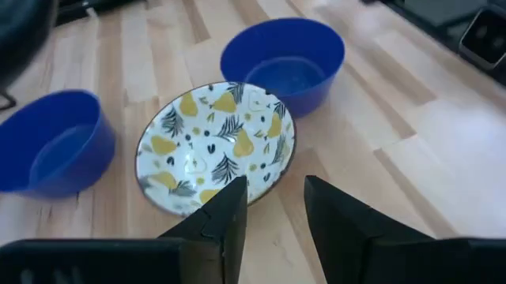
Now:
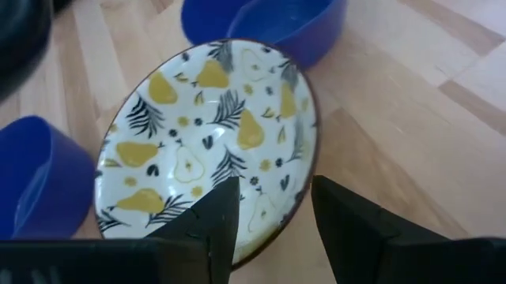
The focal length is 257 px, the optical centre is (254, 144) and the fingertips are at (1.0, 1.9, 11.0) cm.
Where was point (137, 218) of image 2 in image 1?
[162, 188]
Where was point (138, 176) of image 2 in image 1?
[161, 162]
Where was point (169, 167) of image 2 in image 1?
[182, 161]
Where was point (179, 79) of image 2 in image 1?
[202, 101]
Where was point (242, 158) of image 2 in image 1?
[235, 162]
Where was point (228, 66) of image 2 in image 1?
[238, 99]
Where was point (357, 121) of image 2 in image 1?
[320, 159]
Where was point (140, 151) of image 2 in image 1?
[164, 145]
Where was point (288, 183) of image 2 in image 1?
[269, 178]
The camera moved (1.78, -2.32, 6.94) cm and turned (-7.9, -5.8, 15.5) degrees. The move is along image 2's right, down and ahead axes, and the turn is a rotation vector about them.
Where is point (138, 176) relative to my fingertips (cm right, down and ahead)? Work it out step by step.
Same point in image 1: (161, 162)
Lens distortion: small
Corrected for the turn = (161, 162) rotated by (7.9, 5.8, -15.5) degrees = (193, 147)
Parallax in x = 193 - 138 = 55 px
Pixels from centre = 193 - 254 = -61 px
Depth = (focal length * move right - pixels from centre * move ahead) / parallax = (257 * 1.78 - (-61) * 6.94) / 55 = (457.46 - (-423.34)) / 55 = 880.8 / 55 = 16.0 cm
Right of the camera = (x - centre x) * depth / focal length = (138 - 254) * 16.0 / 257 = -7.2 cm
Down from the camera = (y - centre y) * depth / focal length = (176 - 144) * 16.0 / 257 = 2.0 cm
Offset = (right, down, depth) - fingertips = (-7.2, 2.0, 16.0) - (1.0, 1.9, 11.0) = (-8.2, 0.1, 5.0) cm
Between the fingers? no
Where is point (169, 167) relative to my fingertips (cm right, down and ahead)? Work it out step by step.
Same point in image 1: (182, 161)
Lens distortion: small
Corrected for the turn = (182, 161) rotated by (7.9, 5.8, -15.5) degrees = (212, 141)
Parallax in x = 212 - 169 = 43 px
Pixels from centre = 212 - 254 = -42 px
Depth = (focal length * move right - pixels from centre * move ahead) / parallax = (257 * 1.78 - (-42) * 6.94) / 43 = (457.46 - (-291.48)) / 43 = 748.94 / 43 = 17.4 cm
Right of the camera = (x - centre x) * depth / focal length = (169 - 254) * 17.4 / 257 = -5.8 cm
Down from the camera = (y - centre y) * depth / focal length = (167 - 144) * 17.4 / 257 = 1.6 cm
Offset = (right, down, depth) - fingertips = (-5.8, 1.6, 17.4) - (1.0, 1.9, 11.0) = (-6.8, -0.3, 6.4) cm
Between the fingers? no
